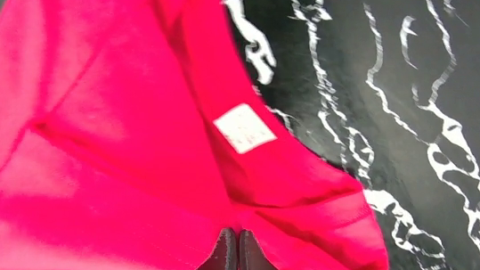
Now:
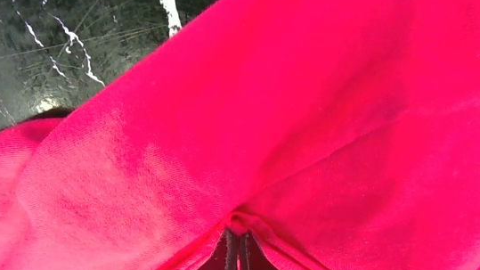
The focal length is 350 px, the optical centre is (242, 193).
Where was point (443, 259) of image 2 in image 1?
[212, 175]
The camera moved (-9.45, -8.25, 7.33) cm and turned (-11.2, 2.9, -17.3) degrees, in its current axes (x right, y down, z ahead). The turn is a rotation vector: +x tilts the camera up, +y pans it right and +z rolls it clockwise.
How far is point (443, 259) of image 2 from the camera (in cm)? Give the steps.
Same point in image 1: (212, 175)
Lens distortion: small
Without the rotation = (212, 175) rotated by (11.2, -2.9, 17.3) degrees = (211, 94)
Shift in x = 211 − 443 = -232 px
Pixels from centre = 211 − 242 = -31 px
Depth = (focal length × move right − pixels from centre × move ahead) ÷ shift = (350 × (-9.45) − (-31) × 7.33) ÷ (-232) = (-3307.5 − (-227.23)) ÷ (-232) = -3080.27 ÷ (-232) = 13.3 cm
